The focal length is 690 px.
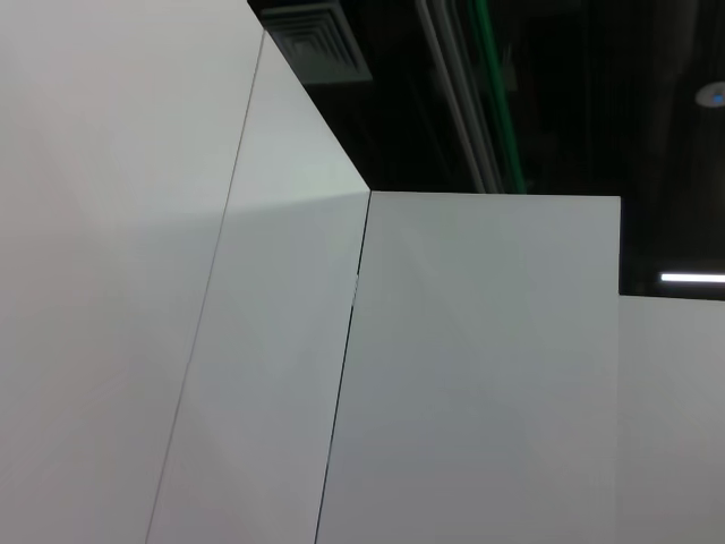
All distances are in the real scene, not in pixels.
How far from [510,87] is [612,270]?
2779 millimetres

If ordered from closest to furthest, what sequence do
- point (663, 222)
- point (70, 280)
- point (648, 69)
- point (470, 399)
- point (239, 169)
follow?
point (70, 280), point (239, 169), point (470, 399), point (648, 69), point (663, 222)

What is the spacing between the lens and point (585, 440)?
0.91 metres

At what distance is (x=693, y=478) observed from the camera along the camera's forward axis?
1.36m

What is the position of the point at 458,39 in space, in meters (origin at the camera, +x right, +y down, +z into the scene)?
(0.465, -1.065, 3.131)

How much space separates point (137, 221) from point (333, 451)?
521 millimetres

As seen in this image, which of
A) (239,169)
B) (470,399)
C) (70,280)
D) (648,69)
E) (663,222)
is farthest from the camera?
(663,222)

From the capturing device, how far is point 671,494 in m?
1.36

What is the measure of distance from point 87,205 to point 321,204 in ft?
1.49

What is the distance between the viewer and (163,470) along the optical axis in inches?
23.24

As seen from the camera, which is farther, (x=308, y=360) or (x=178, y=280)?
(x=308, y=360)

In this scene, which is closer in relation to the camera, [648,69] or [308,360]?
[308,360]

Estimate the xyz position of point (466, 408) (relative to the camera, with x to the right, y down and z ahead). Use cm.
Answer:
(15.3, 18.5, 95.4)

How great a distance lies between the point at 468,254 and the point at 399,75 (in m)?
2.50

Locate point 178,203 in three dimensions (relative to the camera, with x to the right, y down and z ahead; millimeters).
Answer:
(-154, -63, 605)

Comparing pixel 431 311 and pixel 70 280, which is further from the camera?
pixel 431 311

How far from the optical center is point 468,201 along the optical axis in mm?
1084

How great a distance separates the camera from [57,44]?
467 mm

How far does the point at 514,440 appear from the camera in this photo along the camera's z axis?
0.93m

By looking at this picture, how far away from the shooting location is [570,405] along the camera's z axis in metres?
0.93

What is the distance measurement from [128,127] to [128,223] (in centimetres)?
7.4

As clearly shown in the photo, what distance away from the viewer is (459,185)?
13.432 feet

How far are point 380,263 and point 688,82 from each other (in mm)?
2870
